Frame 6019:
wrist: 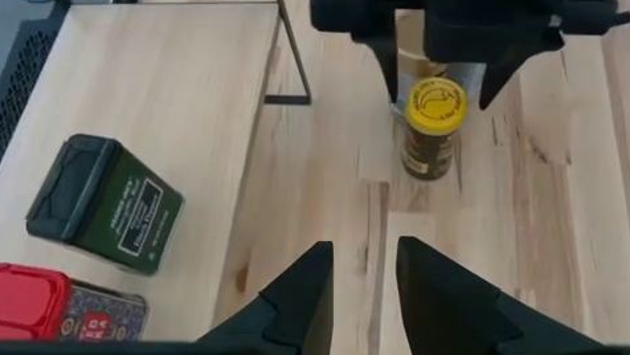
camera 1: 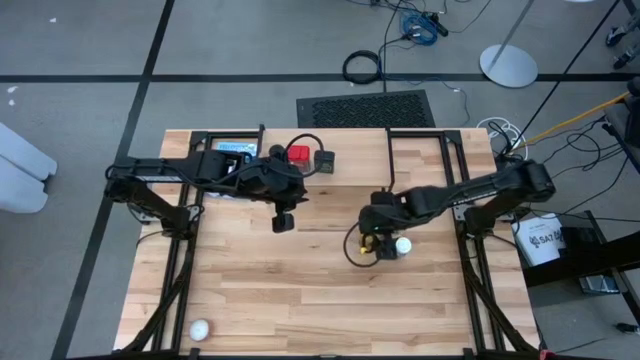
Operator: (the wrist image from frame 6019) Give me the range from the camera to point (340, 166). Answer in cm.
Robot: 45.3
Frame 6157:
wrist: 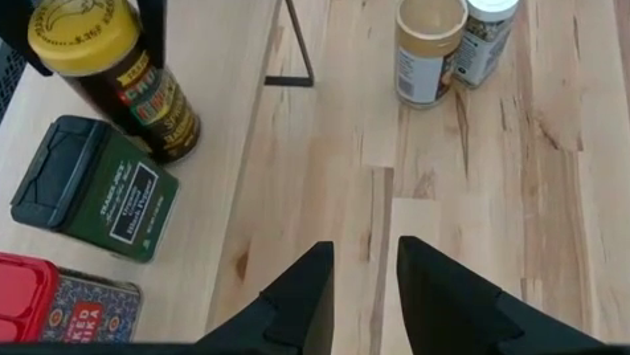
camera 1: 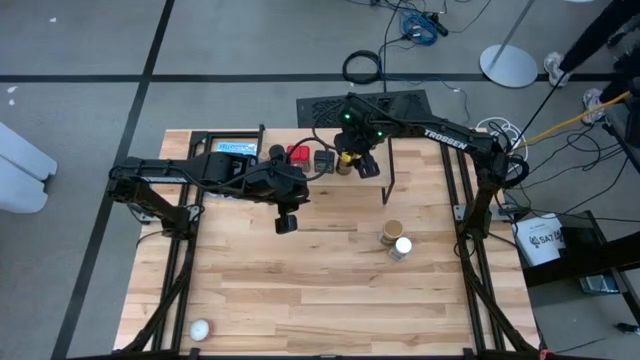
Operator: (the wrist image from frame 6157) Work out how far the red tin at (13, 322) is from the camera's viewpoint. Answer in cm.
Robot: 18.2
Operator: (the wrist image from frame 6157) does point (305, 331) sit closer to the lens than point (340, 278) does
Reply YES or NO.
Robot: YES
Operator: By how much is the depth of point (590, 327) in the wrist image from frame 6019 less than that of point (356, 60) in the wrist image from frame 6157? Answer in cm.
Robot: 12.4
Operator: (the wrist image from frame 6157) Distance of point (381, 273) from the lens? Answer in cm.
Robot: 38.7
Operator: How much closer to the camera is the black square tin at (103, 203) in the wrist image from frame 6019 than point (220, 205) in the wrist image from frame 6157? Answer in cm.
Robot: 5.5
